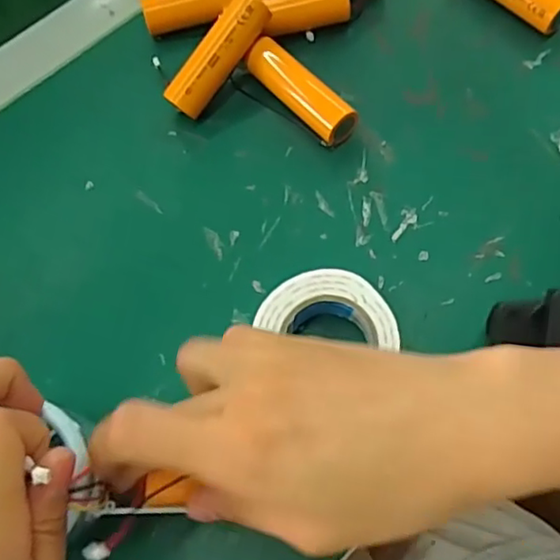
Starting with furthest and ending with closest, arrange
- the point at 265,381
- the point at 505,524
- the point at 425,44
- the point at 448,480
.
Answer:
the point at 505,524
the point at 425,44
the point at 265,381
the point at 448,480

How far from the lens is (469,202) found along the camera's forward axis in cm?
31.1

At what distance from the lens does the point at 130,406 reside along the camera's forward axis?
196 millimetres

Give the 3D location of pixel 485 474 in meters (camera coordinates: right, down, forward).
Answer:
(0.060, 0.057, 0.180)

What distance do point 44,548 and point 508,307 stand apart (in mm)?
194

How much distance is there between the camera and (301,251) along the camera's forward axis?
1.008ft

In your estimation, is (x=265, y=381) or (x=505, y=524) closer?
(x=265, y=381)

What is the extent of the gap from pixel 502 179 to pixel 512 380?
15.2cm

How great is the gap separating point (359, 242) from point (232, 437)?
0.146 metres

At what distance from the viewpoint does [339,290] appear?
0.909ft

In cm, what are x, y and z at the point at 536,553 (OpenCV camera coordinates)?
(17.0, 18.0, 40.6)

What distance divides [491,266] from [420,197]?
5.1 cm

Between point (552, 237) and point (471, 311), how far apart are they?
58 millimetres

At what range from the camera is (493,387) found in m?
0.193

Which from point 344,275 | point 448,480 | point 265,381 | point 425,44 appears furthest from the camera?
point 425,44

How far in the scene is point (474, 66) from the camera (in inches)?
13.50

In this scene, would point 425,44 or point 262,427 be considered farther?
point 425,44

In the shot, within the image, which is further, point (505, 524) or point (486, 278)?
point (505, 524)

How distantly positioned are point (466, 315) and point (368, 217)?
69 mm

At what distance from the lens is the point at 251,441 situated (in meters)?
0.187

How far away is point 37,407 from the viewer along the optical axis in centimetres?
21.9

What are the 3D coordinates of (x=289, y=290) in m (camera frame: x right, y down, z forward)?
(0.005, 0.005, 0.278)

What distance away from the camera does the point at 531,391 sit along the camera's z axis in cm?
19.2
